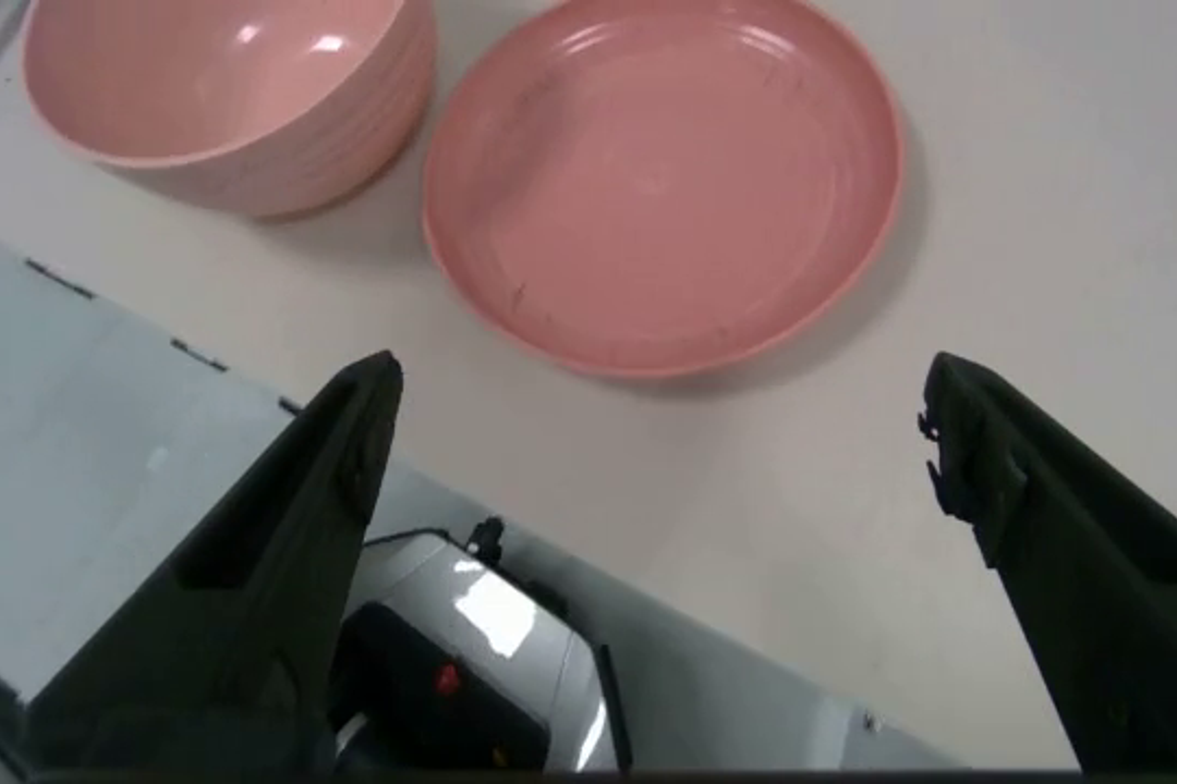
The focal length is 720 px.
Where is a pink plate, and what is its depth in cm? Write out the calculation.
Position in the image: (661, 179)
Edge pixels: (423, 189), (899, 189)
Size in pixels = 899 - 423 = 476 px
True size ~ 16.9 cm
Depth = focal length * true size / size in pixels = 720 * 16.9 / 476 = 25.6 cm
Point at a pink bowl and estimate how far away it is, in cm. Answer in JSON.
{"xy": [227, 90], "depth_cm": 30.8}
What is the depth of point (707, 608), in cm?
21.4
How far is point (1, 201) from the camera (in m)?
0.321
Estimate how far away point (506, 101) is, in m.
0.292
